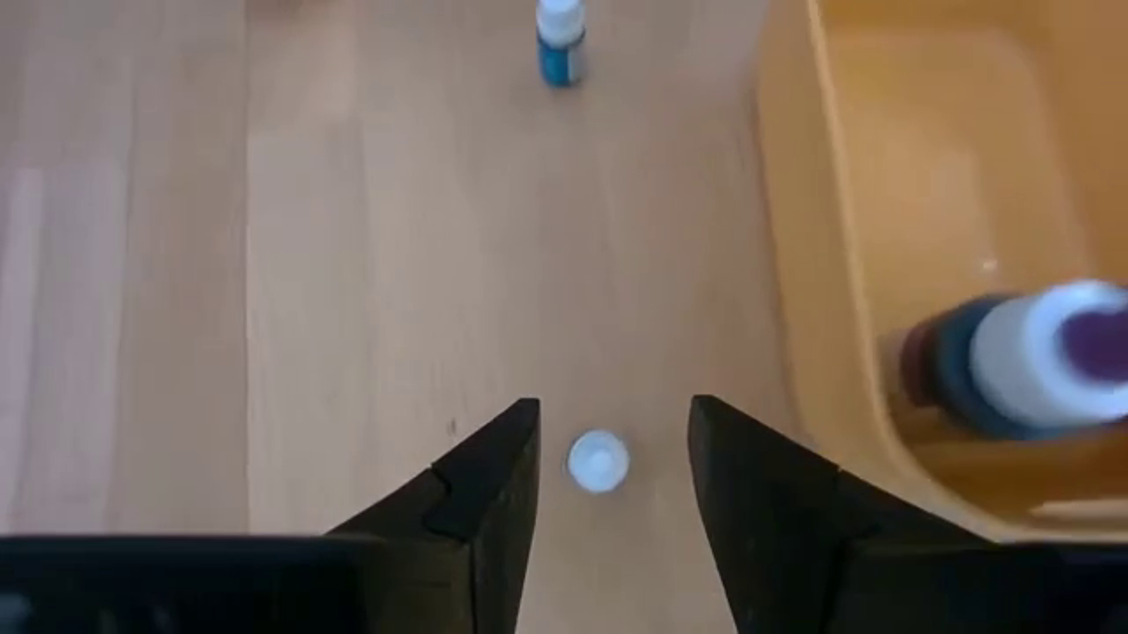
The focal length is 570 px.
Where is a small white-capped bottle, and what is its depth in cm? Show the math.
Location: (598, 462)
Endpoints: (599, 430), (599, 493)
Apparent span = 493 − 430 = 63 px
Actual span ≈ 1.8 cm
Distance = focal length × actual span / apparent span = 570 × 1.8 / 63 = 16.3 cm
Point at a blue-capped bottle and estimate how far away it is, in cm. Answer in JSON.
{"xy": [561, 41], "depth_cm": 21.4}
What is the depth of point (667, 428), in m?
0.204
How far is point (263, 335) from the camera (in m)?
0.213
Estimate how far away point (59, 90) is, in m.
0.241
